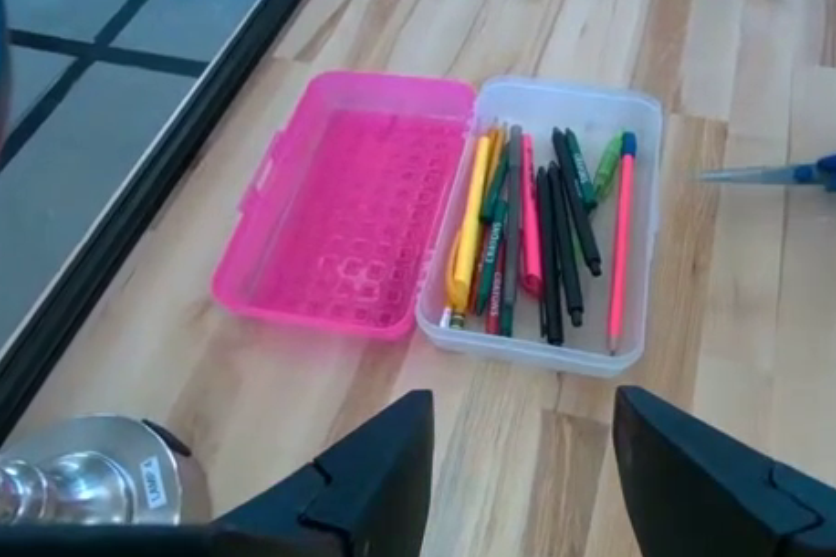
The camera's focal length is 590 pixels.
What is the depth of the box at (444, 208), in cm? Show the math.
True span ~ 27.9 cm
Edges: (255, 179), (654, 240)
Span in the image = sqrt((654 - 255)**2 + (240 - 179)**2) = 404 px
Distance from the camera = focal length * true span / span in the image = 590 * 27.9 / 404 = 40.7 cm
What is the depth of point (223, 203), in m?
0.444
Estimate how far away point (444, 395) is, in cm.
35.9
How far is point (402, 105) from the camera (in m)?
0.467
